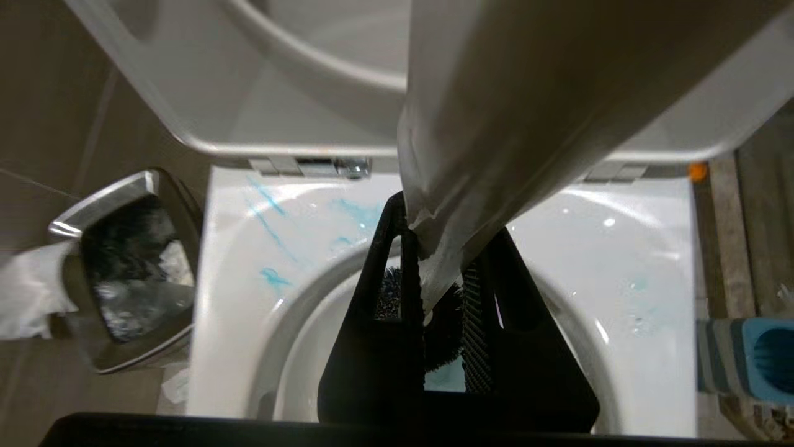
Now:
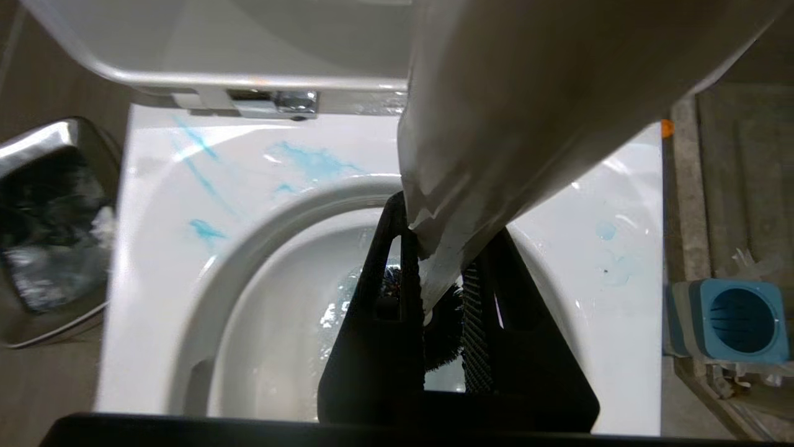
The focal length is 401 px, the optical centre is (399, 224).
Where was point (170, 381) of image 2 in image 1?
[243, 411]
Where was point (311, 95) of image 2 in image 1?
[365, 160]
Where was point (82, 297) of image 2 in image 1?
[158, 328]
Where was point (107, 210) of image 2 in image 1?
[174, 245]
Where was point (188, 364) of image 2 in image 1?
[256, 396]
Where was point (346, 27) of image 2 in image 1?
[401, 113]
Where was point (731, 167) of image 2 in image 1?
[774, 200]
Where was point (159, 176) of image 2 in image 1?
[235, 229]
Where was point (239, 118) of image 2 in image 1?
[303, 178]
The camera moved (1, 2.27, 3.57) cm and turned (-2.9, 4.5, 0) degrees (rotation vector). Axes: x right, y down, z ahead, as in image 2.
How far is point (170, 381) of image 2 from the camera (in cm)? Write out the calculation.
Match in image 1: (243, 411)
Lens distortion: small
Without the rotation = (243, 411) rotated by (2.9, -4.5, 0) degrees = (210, 393)
Shift in x = 210 - 170 = 40 px
Pixels from centre = 210 - 399 = -189 px
Depth = (focal length * move right - pixels from centre * move ahead) / shift = (401 * 1 - (-189) * 3.57) / 40 = (401 - (-674.73)) / 40 = 1075.73 / 40 = 26.9 cm
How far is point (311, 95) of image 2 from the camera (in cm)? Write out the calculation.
Match in image 1: (365, 160)
Lens distortion: small
Without the rotation = (365, 160) rotated by (2.9, -4.5, 0) degrees = (333, 138)
Shift in y = 138 - 95 = 43 px
Pixels from centre = 138 - 224 = -86 px
Depth = (focal length * move down - pixels from centre * move ahead) / shift = (401 * 2.27 - (-86) * 3.57) / 43 = (910.27 - (-307.02)) / 43 = 1217.29 / 43 = 28.3 cm
